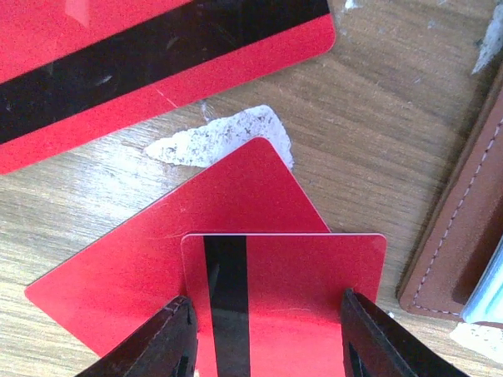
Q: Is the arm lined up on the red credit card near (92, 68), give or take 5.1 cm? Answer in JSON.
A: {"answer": false}
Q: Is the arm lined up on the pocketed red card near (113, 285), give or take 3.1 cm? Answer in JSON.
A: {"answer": false}
